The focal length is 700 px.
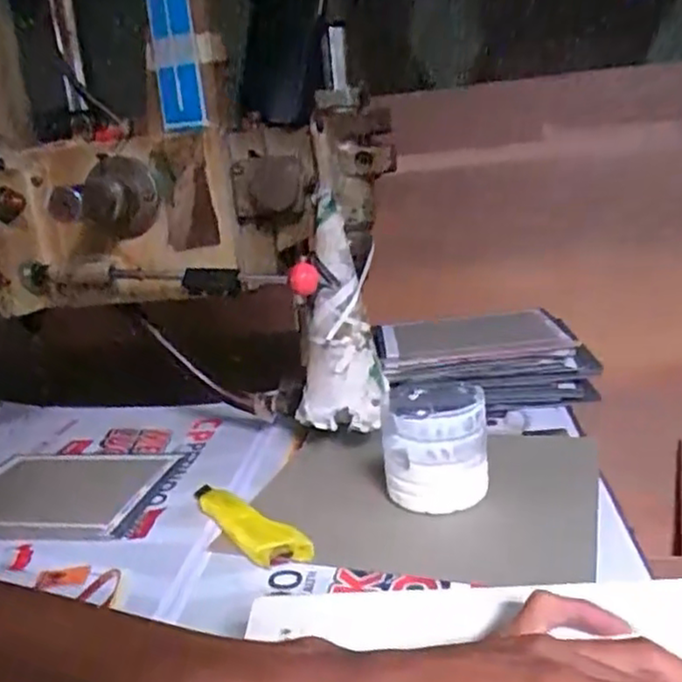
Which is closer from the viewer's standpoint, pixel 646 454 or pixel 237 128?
pixel 237 128

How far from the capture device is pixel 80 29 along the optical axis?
671mm

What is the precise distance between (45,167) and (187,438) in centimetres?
32.1

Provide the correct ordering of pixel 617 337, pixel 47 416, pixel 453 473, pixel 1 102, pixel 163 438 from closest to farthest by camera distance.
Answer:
pixel 453 473
pixel 1 102
pixel 163 438
pixel 47 416
pixel 617 337

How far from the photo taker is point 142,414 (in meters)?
0.85

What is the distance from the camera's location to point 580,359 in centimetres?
76.3

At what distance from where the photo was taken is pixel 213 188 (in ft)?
2.16

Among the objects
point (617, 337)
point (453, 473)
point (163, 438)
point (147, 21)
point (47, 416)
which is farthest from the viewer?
point (617, 337)

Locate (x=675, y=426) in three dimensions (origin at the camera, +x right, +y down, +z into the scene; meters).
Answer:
(0.689, 0.177, 1.453)

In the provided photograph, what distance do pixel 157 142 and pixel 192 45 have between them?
0.300ft

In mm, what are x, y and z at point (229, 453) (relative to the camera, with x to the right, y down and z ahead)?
(-118, 119, 730)

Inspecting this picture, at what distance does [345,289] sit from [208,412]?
0.31m

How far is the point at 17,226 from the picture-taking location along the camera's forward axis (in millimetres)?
635

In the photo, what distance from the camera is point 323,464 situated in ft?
2.26

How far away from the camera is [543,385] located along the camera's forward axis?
2.519ft

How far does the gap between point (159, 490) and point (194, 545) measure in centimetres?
12.2

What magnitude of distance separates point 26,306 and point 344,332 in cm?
29.1

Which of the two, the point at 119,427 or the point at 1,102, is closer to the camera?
the point at 1,102

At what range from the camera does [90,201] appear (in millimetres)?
641

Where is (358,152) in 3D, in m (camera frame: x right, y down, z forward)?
(0.016, -0.172, 0.648)

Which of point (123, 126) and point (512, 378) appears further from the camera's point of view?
point (512, 378)

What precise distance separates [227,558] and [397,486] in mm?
150

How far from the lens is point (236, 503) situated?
1.916 feet
